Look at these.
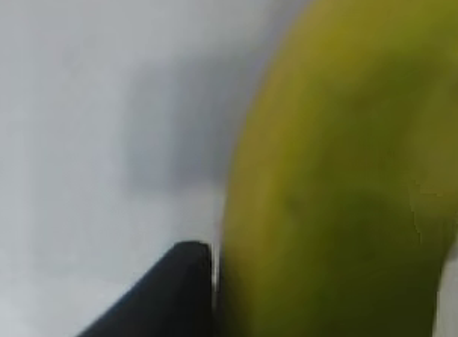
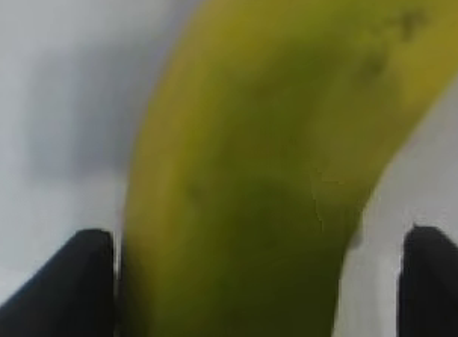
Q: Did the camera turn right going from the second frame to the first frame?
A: No.
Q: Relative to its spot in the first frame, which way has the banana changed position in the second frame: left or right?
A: Left.
